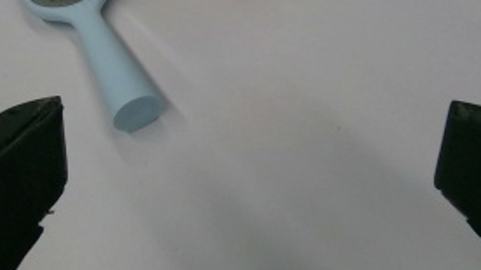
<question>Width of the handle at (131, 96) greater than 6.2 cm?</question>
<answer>No</answer>
